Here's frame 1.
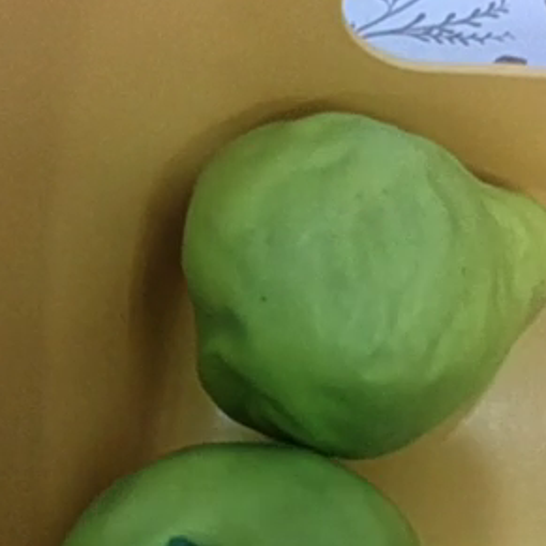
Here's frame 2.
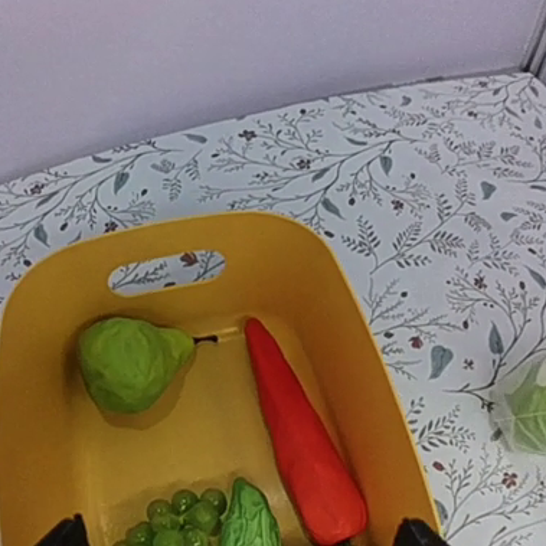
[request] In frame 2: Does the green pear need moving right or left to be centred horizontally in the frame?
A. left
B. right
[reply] B. right
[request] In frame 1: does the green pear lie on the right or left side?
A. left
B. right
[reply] B. right
